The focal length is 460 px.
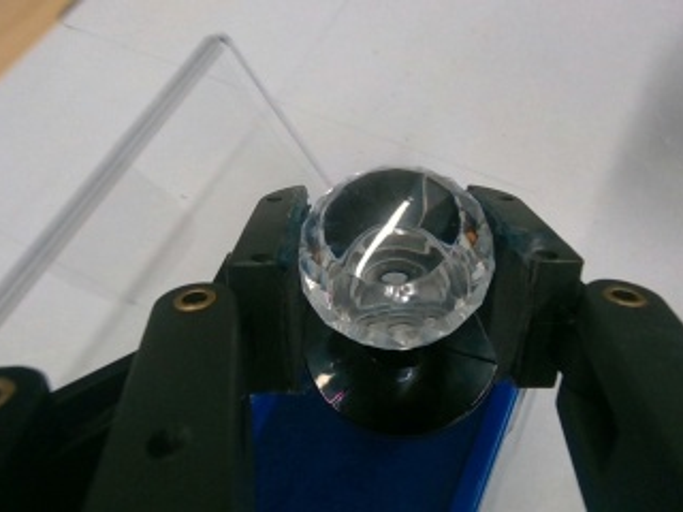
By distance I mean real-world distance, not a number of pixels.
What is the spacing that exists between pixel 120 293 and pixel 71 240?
0.038m

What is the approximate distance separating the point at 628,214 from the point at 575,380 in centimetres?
15.0

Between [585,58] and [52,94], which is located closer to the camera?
[585,58]

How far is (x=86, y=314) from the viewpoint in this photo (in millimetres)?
199

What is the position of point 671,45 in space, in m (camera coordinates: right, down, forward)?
(0.169, -0.108, 0.227)

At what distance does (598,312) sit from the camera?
6.9cm

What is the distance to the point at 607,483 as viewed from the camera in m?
0.062

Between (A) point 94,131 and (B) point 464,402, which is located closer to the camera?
(B) point 464,402

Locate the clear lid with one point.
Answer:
[124, 201]

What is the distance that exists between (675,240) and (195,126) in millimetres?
225

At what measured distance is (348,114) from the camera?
0.750 ft

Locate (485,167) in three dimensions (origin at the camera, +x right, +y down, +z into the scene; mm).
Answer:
(66, -40, 208)

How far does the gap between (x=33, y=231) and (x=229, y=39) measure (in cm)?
13.9

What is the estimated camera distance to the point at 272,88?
24.1cm

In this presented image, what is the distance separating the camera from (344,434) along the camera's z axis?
0.154 meters

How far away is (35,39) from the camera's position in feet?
0.959

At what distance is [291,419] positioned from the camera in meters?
0.158

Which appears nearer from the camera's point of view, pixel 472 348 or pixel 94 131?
pixel 472 348
